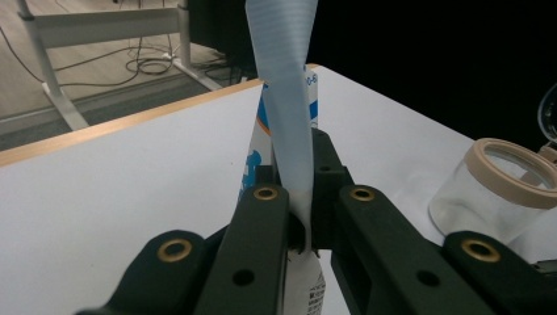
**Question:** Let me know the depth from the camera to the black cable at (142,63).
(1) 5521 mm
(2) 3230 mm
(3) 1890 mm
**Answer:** (3) 1890 mm

